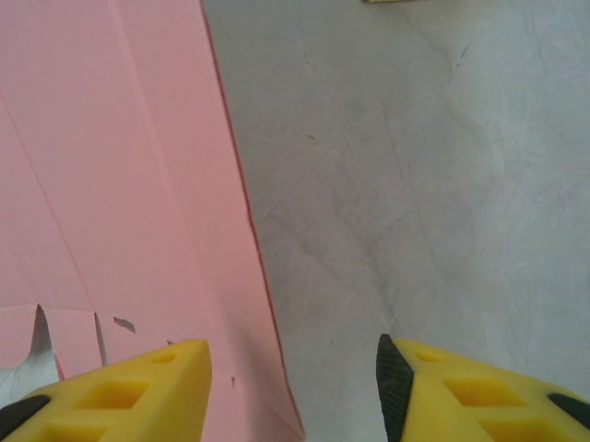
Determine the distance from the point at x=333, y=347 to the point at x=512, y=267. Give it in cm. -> 13.8 centimetres
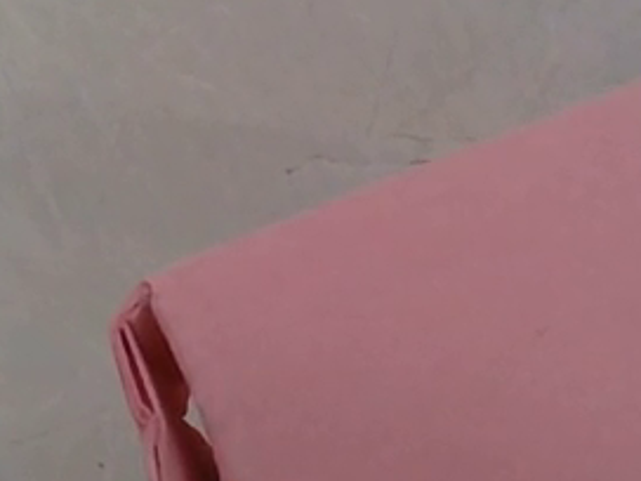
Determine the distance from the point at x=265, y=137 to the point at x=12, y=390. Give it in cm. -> 6.1 centimetres
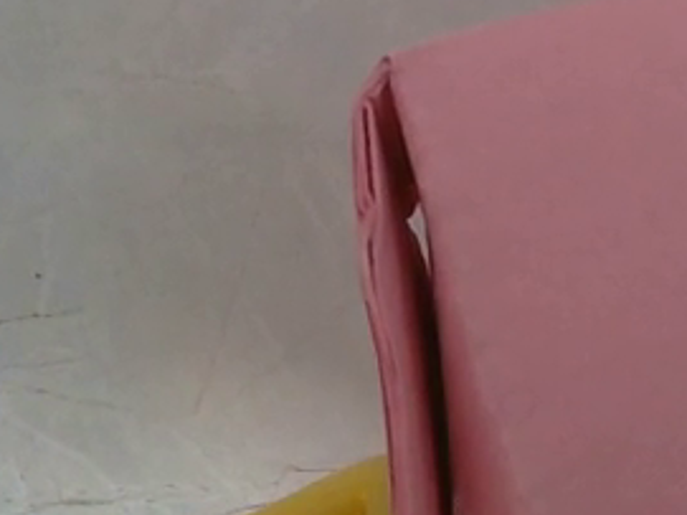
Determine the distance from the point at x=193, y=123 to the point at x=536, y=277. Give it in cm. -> 9.2 centimetres
